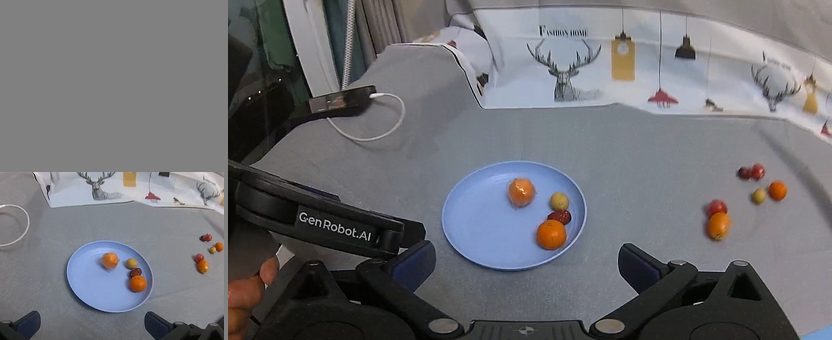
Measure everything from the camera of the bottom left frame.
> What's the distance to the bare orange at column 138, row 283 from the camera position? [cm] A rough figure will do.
33 centimeters
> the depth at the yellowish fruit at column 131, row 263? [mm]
376 millimeters
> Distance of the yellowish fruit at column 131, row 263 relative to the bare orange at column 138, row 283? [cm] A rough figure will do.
6 centimeters
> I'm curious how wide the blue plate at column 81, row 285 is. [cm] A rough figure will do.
19 centimeters
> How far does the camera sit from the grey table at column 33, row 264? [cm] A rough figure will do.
30 centimeters
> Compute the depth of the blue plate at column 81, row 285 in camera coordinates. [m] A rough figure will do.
0.34 meters
